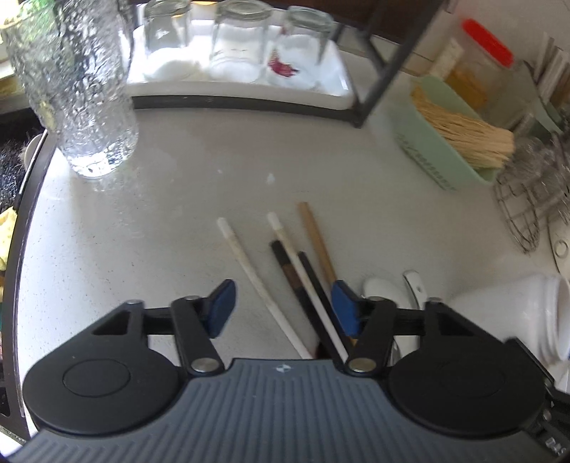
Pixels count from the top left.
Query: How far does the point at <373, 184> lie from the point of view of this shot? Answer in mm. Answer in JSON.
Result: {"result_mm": 249}
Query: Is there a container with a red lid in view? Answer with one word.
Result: Yes
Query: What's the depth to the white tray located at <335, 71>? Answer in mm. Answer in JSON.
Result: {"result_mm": 277}
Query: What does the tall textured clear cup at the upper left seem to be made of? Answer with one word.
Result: Glass
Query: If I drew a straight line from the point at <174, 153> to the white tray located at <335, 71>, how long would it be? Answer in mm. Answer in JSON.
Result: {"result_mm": 208}
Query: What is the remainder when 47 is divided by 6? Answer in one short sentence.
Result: The remainder is 5.
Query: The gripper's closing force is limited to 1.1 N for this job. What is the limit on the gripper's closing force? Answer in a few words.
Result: 1.1 N
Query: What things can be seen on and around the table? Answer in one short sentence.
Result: There are thin sticks, a textured clear glass, small glass jars on a white tray, a green container, a wire whisk and a jar with a red lid.
